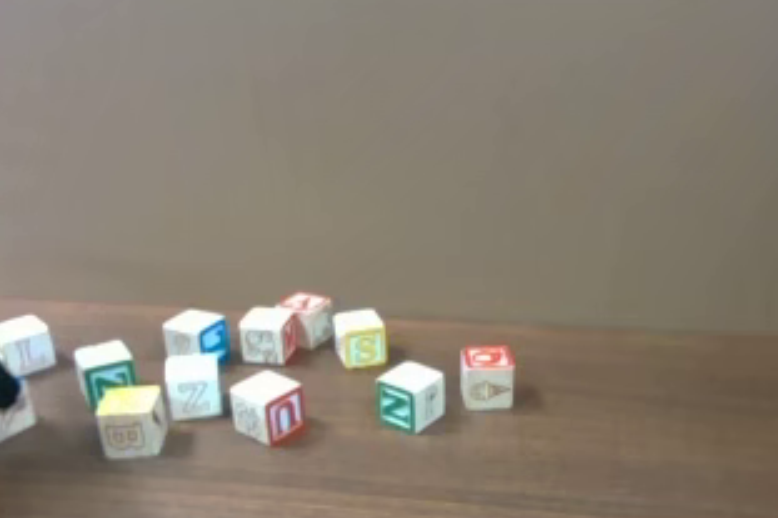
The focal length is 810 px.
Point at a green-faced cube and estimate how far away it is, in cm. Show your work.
Pixel: (411, 386)
Edge pixels: (410, 364), (410, 431)
Span in pixels = 431 − 364 = 67 px
Physical span ≈ 4.1 cm
Distance from the camera = focal length × physical span / span in pixels = 810 × 4.1 / 67 = 49.6 cm
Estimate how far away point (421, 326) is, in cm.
62.8
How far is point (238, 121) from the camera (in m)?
0.588
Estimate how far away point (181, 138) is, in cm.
59.8
